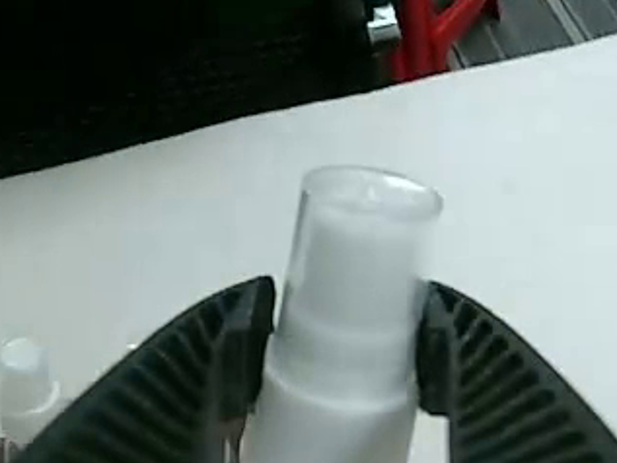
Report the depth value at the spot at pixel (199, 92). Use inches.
29in

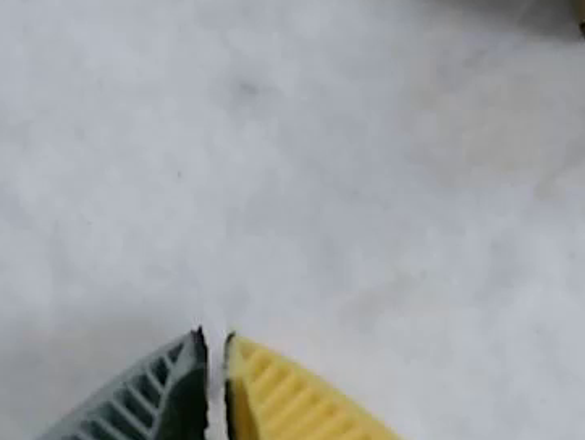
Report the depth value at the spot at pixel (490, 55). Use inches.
8in

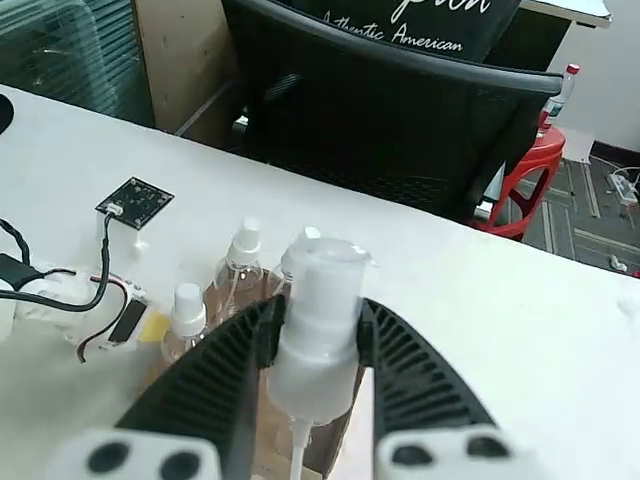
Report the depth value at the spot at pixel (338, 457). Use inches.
15in

